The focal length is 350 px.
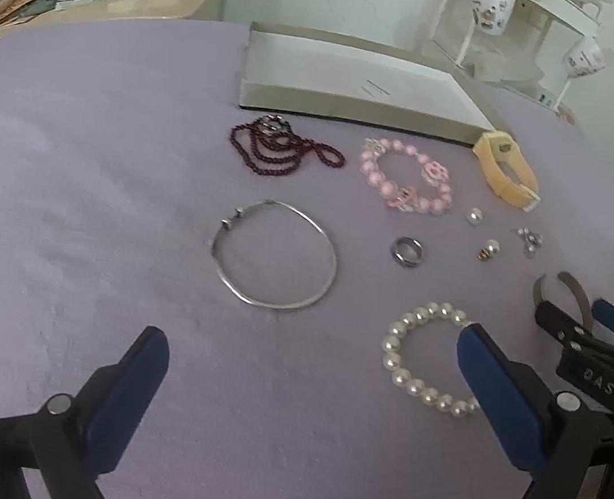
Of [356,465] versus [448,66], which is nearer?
[356,465]

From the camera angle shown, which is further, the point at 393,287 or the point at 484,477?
the point at 393,287

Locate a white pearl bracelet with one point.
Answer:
(424, 363)

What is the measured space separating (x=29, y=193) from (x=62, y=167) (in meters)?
0.03

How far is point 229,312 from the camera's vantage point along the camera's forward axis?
0.17 m

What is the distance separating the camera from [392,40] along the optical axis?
86.9 centimetres

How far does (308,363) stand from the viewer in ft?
0.53

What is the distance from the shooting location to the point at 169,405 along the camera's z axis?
13.2cm

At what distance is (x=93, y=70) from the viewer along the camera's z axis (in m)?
0.28

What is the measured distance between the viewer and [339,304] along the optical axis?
18.4cm

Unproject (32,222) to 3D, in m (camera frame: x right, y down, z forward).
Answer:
(-0.169, -0.014, 0.165)

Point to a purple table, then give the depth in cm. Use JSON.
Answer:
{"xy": [32, 203], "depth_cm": 17.2}

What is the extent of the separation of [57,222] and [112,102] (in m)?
0.14

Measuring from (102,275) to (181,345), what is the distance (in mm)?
58

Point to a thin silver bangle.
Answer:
(277,255)

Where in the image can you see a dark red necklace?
(282, 144)

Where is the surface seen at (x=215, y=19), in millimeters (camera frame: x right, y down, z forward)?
(-222, -542, 677)

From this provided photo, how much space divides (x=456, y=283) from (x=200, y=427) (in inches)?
6.72

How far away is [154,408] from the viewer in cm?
13.0

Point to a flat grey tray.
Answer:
(362, 90)

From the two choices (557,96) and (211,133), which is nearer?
(211,133)

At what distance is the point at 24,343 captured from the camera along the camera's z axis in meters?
0.13
